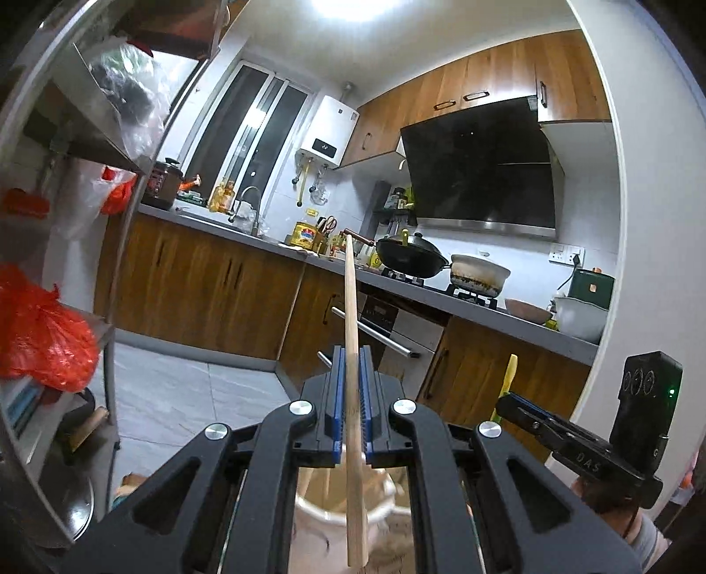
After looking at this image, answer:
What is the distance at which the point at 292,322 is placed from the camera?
1.581m

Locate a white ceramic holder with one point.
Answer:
(320, 526)

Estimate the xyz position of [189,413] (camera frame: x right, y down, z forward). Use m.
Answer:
(-0.695, 0.538, 0.945)

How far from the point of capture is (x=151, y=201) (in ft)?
3.778

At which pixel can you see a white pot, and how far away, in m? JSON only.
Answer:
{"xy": [479, 274], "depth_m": 0.897}

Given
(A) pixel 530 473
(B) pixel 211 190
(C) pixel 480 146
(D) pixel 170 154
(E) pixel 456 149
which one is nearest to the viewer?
(A) pixel 530 473

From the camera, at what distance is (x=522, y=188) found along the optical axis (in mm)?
960

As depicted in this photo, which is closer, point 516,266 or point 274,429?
point 274,429

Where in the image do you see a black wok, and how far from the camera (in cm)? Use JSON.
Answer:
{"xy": [413, 256], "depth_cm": 119.1}

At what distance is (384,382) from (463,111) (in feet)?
4.609

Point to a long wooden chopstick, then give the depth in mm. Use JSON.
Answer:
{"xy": [350, 296], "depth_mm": 159}

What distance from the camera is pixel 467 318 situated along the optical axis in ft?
2.109

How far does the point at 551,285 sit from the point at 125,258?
2.056 m

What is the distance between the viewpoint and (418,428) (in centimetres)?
7.1

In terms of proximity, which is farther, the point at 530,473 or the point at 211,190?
the point at 211,190

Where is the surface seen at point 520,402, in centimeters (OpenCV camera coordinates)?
(13.3, 8.8, 16.8)

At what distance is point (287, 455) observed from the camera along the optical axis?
6.1 cm

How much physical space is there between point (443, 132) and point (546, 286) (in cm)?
91.6

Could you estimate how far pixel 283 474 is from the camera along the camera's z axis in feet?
0.180

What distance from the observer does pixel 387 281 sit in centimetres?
93.1

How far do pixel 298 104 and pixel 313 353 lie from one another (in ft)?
6.845
